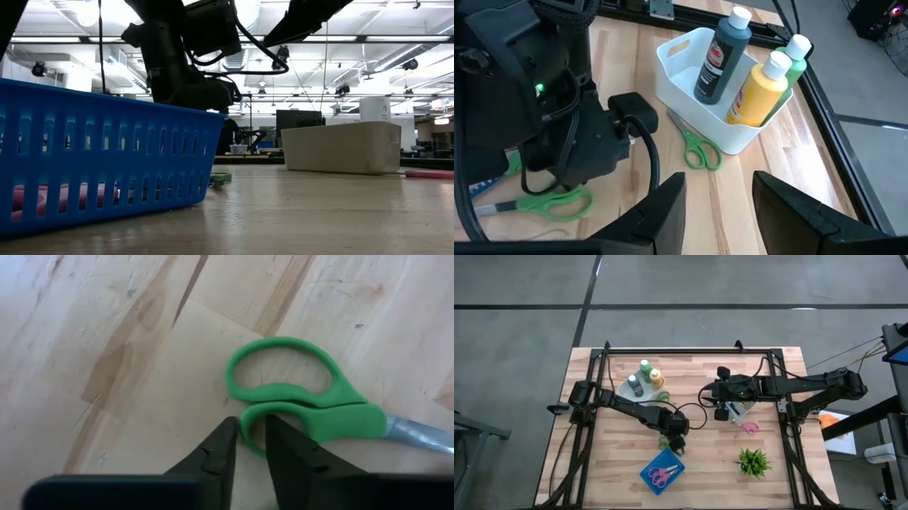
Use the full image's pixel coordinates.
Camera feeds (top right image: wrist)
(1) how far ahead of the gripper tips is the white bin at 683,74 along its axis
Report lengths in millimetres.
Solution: For the fingertips to be even with the white bin at 683,74, the arm must advance 403 millimetres.
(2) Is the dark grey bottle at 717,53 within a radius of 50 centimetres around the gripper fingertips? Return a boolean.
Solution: True
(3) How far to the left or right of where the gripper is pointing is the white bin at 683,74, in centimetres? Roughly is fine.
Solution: The TCP must translate sideways to align with the white bin at 683,74, by 4 centimetres left.
